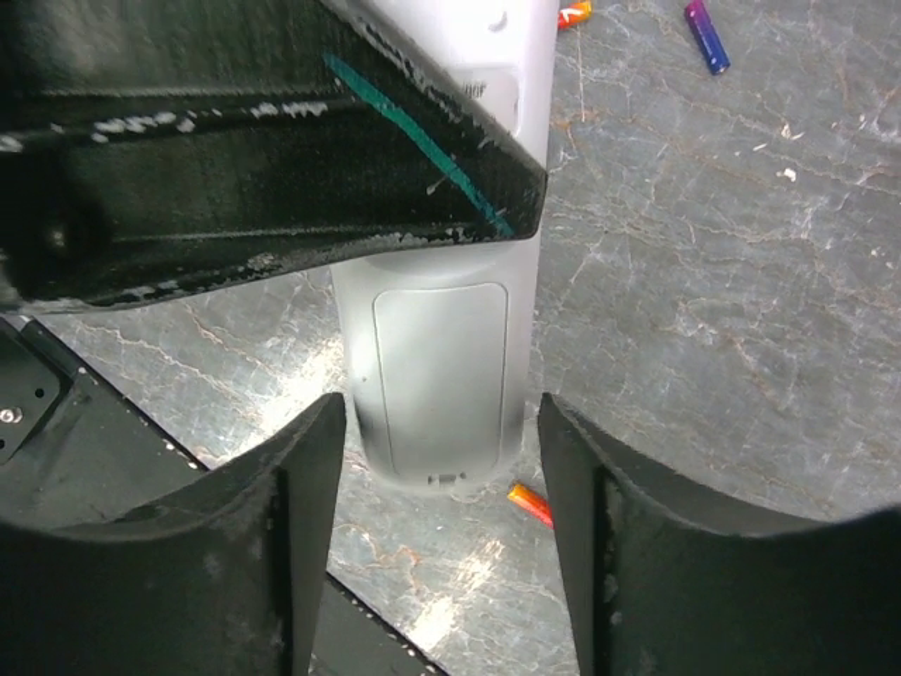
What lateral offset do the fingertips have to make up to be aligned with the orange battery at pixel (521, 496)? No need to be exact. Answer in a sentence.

The lateral offset of the orange battery at pixel (521, 496) from the gripper fingertips is 0.04 m to the right.

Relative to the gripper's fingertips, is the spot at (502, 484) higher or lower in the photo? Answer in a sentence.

The spot at (502, 484) is lower in the photo.

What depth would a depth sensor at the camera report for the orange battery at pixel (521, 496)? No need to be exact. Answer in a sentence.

The orange battery at pixel (521, 496) has a depth from the camera of 0.31 m.

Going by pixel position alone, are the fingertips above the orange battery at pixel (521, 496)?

Yes.

